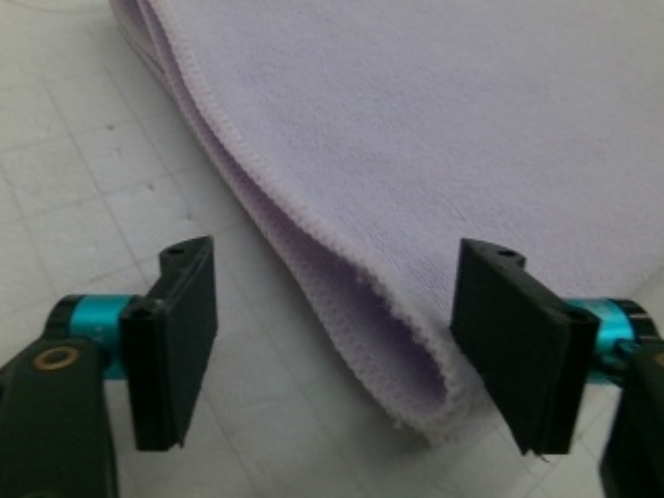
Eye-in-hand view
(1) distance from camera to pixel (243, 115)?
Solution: 129 millimeters
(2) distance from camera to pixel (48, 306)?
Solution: 98 millimeters
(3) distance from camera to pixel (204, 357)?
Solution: 79 millimeters
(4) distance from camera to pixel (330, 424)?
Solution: 106 millimeters
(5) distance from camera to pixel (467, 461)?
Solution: 110 millimeters
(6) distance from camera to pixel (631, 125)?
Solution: 222 millimeters
